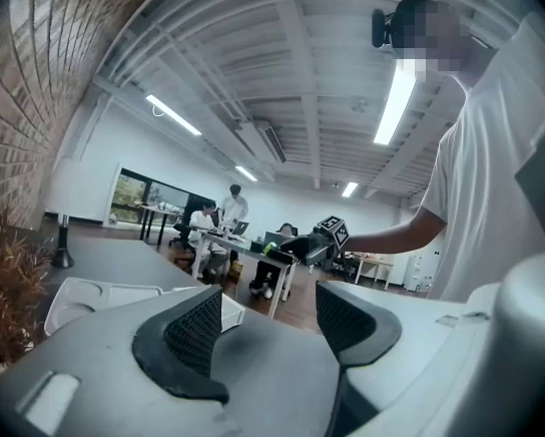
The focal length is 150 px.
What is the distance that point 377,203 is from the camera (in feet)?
13.88

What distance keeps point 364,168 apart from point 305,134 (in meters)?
1.74

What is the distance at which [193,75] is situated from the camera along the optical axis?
142.9cm

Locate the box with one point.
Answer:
(90, 298)

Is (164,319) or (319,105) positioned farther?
(319,105)

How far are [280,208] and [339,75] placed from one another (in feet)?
12.31

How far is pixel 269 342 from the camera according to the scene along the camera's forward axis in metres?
0.39

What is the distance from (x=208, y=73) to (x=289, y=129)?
66.55 inches

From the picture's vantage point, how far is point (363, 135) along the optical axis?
2189 mm

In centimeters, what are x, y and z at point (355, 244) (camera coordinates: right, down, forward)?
(27.5, 8.8, 47.3)

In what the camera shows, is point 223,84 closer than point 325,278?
Yes

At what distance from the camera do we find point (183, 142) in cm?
294.6

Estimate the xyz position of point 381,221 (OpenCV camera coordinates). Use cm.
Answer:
(335.7, 12.9, 416.6)

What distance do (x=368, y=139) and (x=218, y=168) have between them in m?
4.13

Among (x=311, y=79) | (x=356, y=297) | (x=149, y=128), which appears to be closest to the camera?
(x=356, y=297)

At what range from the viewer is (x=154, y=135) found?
2573 millimetres

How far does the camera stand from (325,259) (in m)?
0.41

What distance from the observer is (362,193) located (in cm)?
433.6
